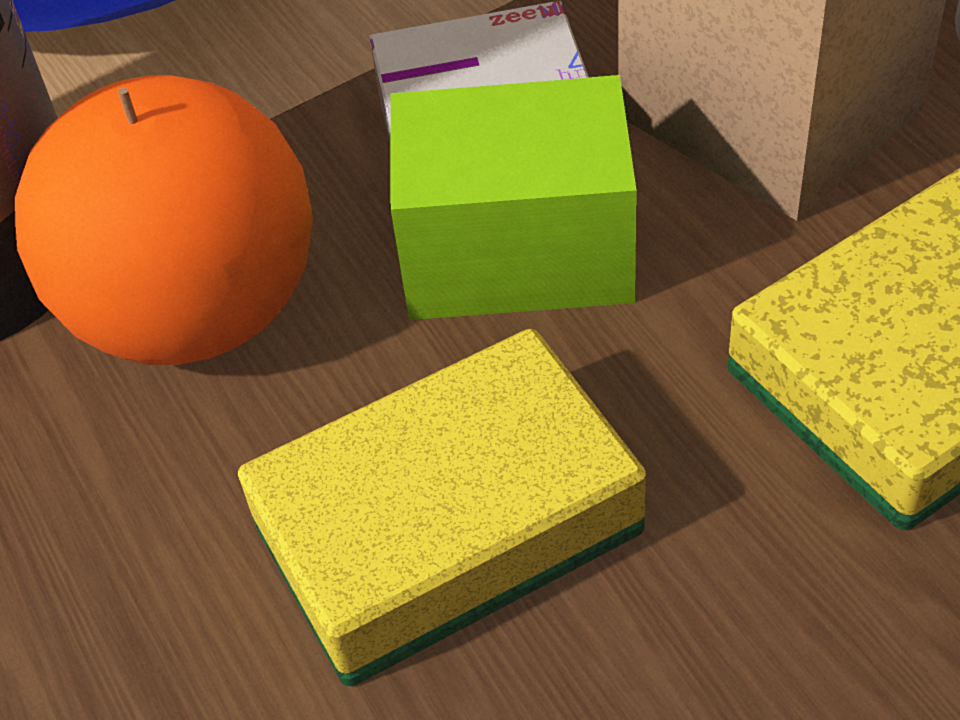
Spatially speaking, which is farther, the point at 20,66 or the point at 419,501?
the point at 20,66

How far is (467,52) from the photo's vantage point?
47.3 cm

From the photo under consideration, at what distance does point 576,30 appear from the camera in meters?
0.515

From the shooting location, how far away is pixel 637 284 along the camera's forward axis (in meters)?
0.442

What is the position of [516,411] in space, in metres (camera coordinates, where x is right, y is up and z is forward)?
(0.009, -0.013, 0.382)

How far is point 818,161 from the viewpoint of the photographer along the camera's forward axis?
1.445 feet

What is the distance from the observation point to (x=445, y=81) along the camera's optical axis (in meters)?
0.465

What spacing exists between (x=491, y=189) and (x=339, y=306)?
0.066m

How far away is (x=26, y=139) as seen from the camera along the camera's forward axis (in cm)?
41.8

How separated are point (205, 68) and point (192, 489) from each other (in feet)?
0.567

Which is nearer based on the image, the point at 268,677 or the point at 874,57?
the point at 268,677

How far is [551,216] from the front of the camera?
0.409 metres

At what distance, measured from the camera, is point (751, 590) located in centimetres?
37.7

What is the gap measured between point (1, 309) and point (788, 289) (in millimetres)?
223

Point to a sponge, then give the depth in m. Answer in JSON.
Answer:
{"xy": [443, 503], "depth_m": 0.366}

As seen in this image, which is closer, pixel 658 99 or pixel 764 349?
pixel 764 349

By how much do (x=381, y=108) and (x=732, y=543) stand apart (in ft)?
0.644

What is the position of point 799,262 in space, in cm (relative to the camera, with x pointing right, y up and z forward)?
(9.3, 2.8, 44.3)
